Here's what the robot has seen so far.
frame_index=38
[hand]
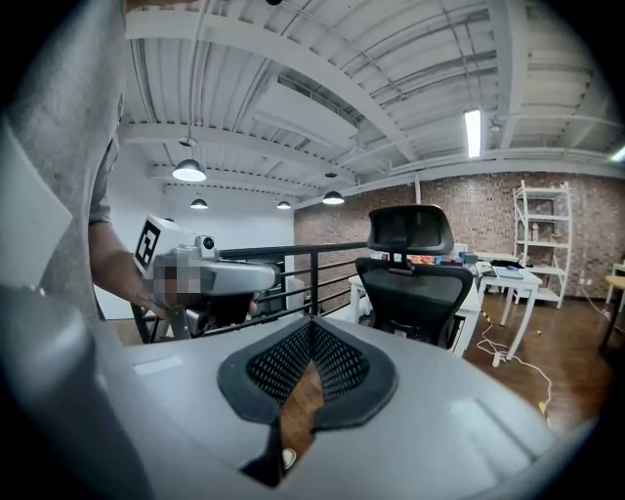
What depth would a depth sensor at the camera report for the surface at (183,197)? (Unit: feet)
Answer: As far as I can tell, the surface at (183,197) is 13.9 feet from the camera.
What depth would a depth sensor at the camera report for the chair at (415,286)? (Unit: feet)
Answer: Along the camera's viewing axis, the chair at (415,286) is 1.8 feet out.
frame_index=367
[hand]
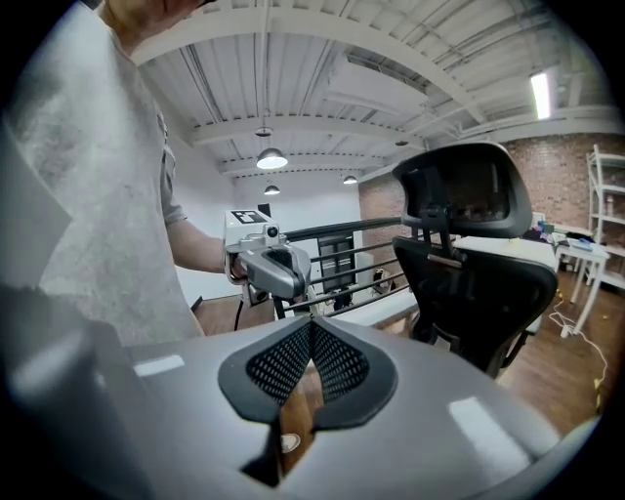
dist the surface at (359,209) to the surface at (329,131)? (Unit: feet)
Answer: Taking depth into account, the surface at (359,209) and the surface at (329,131) are 16.6 feet apart.
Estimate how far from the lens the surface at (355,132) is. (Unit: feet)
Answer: The camera sees the surface at (355,132) at a depth of 8.4 feet.
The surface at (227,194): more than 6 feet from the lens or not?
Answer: Yes
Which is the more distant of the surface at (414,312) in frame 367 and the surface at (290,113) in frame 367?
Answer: For the surface at (414,312) in frame 367 versus the surface at (290,113) in frame 367, the deeper object is the surface at (290,113) in frame 367.
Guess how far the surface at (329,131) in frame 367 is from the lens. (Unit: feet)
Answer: The surface at (329,131) in frame 367 sits 8.0 feet from the camera.
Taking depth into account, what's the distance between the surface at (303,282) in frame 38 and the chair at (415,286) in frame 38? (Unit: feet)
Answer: Taking depth into account, the surface at (303,282) in frame 38 and the chair at (415,286) in frame 38 are 22.5 feet apart.
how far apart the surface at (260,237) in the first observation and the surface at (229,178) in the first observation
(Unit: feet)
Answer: Straight-line distance, the surface at (260,237) in the first observation to the surface at (229,178) in the first observation: 9.9 feet.
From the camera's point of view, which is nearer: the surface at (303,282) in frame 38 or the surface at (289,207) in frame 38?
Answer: Between the surface at (303,282) in frame 38 and the surface at (289,207) in frame 38, the one that comes first in depth is the surface at (289,207) in frame 38.
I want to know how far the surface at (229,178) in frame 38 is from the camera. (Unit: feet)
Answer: The surface at (229,178) in frame 38 sits 12.4 feet from the camera.
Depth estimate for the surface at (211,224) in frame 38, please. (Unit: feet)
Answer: From where the picture was taken, the surface at (211,224) in frame 38 is about 16.5 feet away.
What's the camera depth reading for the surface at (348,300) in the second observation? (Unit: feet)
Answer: As far as I can tell, the surface at (348,300) in the second observation is 19.4 feet from the camera.
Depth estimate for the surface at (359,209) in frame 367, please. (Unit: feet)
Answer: The surface at (359,209) in frame 367 lies at roughly 23.2 feet from the camera.
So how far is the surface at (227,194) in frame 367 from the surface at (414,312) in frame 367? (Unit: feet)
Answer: distance from the surface at (227,194) in frame 367 to the surface at (414,312) in frame 367 is roughly 17.8 feet
